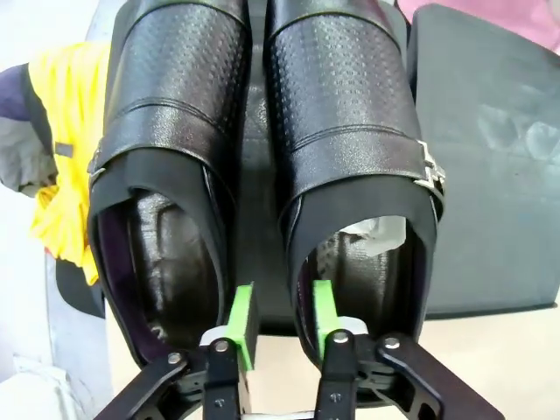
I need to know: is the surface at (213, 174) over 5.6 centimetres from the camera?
yes

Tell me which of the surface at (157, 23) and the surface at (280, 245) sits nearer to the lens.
Closer: the surface at (157, 23)

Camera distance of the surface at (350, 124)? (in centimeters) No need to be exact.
The depth is 13 centimetres.

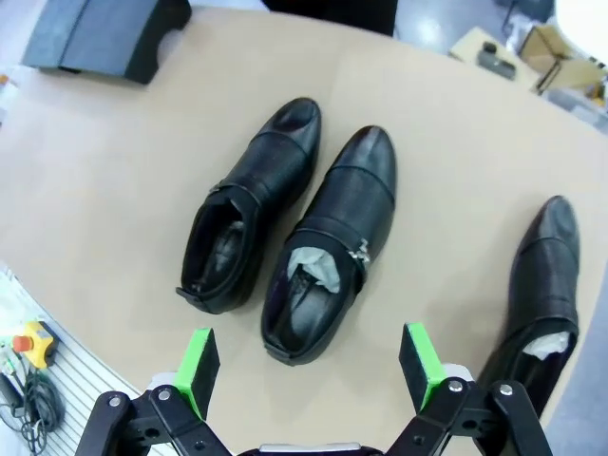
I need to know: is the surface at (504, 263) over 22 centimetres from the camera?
yes

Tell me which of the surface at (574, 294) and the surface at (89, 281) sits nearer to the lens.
Closer: the surface at (574, 294)

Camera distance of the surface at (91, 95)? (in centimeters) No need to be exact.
The depth is 52 centimetres.

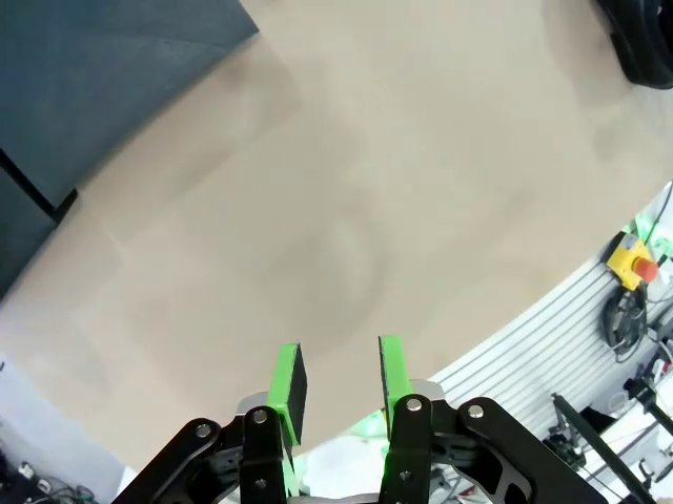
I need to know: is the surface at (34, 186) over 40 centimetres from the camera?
no

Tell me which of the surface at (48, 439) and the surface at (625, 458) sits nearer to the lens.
Closer: the surface at (625, 458)

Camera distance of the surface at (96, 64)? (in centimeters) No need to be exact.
The depth is 21 centimetres.

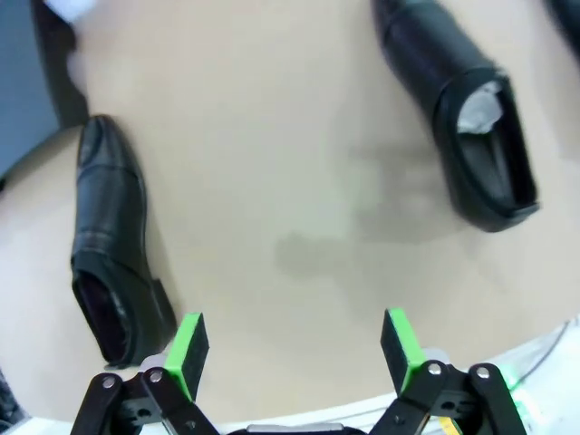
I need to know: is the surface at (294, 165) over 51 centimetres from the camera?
no

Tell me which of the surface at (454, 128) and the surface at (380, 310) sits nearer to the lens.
Closer: the surface at (454, 128)

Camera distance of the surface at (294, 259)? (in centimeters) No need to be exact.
The depth is 33 centimetres.

